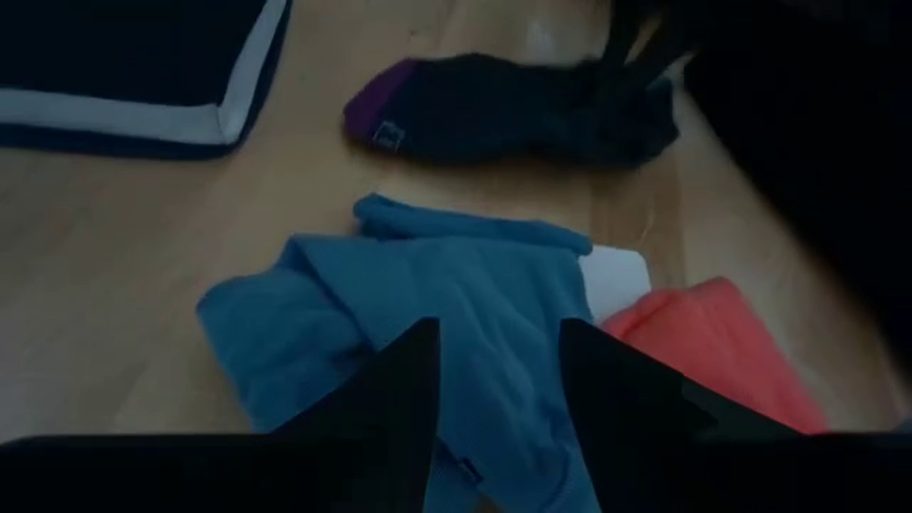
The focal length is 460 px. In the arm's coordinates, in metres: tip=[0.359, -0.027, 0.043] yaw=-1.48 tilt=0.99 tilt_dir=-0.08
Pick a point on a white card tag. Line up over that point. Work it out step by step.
White card tag: at (616, 275)
Where the gripper would land: (486, 364)
Gap right in the picture ≈ 0.062 m
Gap up in the picture ≈ 0.053 m
Picture right, in the arm's axes = (cos(yaw), sin(yaw)) = (cos(-1.48), sin(-1.48)) = (0.091, -0.996)
Picture up, in the arm's axes = (-sin(yaw), cos(yaw)) = (0.996, 0.091)
Move = gap right × picture right + gap up × picture up = 0.062 × (0.091, -0.996) + 0.053 × (0.996, 0.091) = (0.058, -0.057) m
Goal = tip + move = (0.359, -0.027) + (0.058, -0.057) = (0.417, -0.084) m
Length of the move = √(0.058² + (-0.057)²) = 0.081 m
Lined up before moving (within 0.02 m)? 0.081 ≥ 0.02, so no
